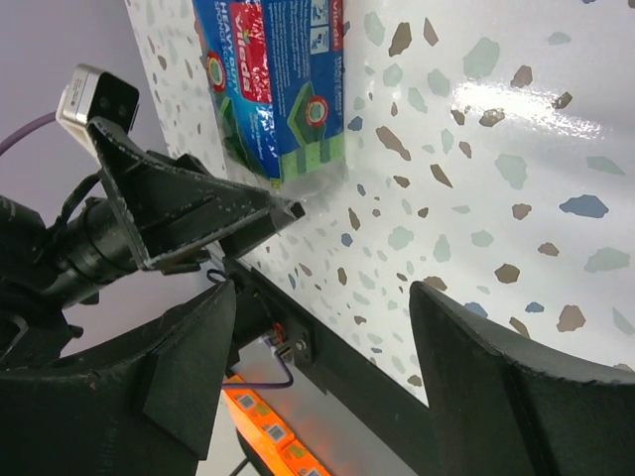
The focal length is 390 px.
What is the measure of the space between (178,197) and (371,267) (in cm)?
16.2

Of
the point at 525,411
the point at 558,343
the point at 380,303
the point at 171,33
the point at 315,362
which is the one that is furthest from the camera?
the point at 315,362

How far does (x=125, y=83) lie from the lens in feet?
0.956

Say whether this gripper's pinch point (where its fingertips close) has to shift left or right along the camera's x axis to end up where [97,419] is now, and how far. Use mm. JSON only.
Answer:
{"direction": "left", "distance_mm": 34}

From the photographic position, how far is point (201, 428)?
0.109 metres

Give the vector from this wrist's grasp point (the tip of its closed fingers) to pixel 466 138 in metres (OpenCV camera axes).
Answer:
(0.078, -0.075, 0.061)

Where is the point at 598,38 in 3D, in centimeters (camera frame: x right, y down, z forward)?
(10.6, -8.0, 15.0)

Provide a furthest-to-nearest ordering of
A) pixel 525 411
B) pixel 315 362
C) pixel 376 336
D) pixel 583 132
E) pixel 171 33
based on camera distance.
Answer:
pixel 315 362 > pixel 171 33 > pixel 376 336 > pixel 583 132 > pixel 525 411

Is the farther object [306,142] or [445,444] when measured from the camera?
[306,142]

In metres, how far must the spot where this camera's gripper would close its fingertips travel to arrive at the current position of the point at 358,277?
0.200

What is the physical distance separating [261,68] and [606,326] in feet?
0.749

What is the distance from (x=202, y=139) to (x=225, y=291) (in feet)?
1.261

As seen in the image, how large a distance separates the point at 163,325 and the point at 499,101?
179 millimetres

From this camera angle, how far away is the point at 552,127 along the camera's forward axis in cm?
17.6

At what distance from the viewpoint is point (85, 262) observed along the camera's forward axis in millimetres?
278

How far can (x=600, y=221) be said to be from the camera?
0.582 ft

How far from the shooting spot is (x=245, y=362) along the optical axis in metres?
0.747

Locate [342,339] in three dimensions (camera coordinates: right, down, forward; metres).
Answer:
(0.019, 0.103, 0.421)

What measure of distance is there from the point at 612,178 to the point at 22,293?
369 mm

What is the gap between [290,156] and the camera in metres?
0.251

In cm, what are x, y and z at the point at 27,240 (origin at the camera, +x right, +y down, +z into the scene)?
(-20.4, -0.2, 26.4)

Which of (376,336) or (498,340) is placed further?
(376,336)

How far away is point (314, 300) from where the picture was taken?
43.3 centimetres

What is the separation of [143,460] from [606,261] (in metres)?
0.203

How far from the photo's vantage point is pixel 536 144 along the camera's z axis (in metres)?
0.184

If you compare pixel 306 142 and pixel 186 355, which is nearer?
pixel 186 355

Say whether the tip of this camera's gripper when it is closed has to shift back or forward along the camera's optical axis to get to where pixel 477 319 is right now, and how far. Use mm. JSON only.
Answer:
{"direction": "back", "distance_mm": 47}
